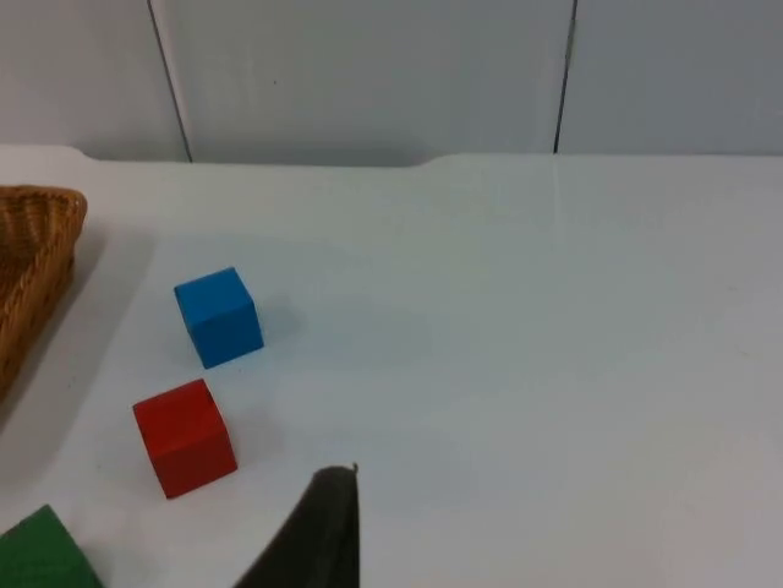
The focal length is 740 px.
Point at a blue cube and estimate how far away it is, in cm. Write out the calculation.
Location: (220, 315)
Opposite edges: (205, 276), (235, 356)
Size in pixels = √((235 - 205)² + (356 - 276)²) = 85 px
Physical size ≈ 6.7 cm
Distance from the camera = focal length · physical size / size in pixels = 740 · 6.7 / 85 = 58.3 cm
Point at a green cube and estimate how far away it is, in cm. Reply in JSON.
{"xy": [43, 554], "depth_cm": 42.5}
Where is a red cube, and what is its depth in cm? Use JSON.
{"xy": [185, 437], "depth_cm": 47.9}
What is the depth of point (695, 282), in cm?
63.5
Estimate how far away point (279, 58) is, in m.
0.74
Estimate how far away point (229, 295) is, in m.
0.57
